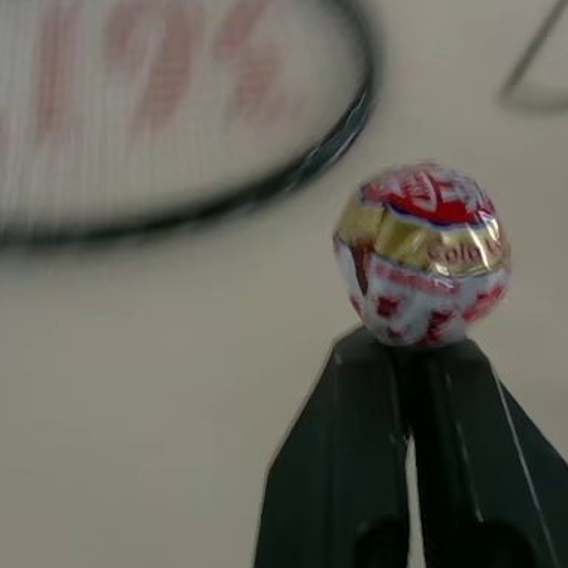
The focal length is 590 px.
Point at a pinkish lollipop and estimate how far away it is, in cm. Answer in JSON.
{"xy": [419, 255], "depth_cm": 7.6}
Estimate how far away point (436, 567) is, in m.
0.067
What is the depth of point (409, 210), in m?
0.078
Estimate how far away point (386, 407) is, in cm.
7.0
